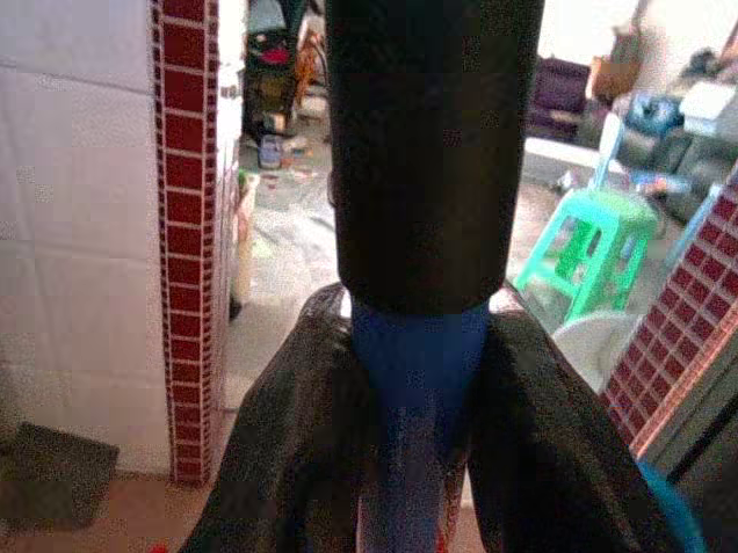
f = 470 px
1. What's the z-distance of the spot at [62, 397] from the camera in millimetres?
around 750 mm
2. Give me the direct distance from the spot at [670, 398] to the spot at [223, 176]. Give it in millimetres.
around 837 mm
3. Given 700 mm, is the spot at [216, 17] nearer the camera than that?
yes
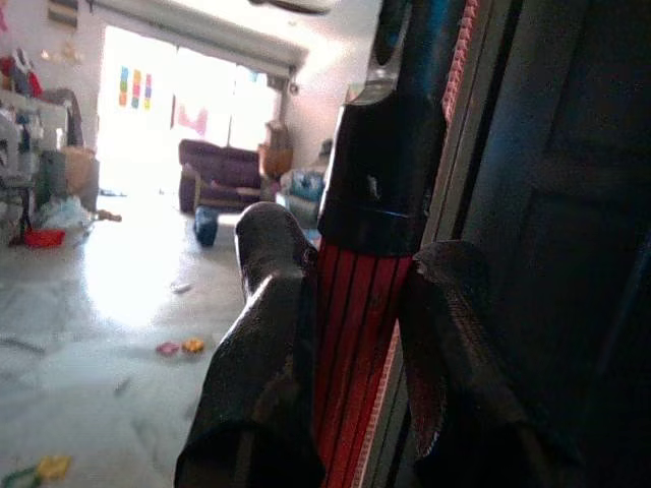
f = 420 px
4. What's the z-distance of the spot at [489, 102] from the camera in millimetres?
around 848 mm
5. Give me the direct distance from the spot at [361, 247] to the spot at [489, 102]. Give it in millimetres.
around 882 mm
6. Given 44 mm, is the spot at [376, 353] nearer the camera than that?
no
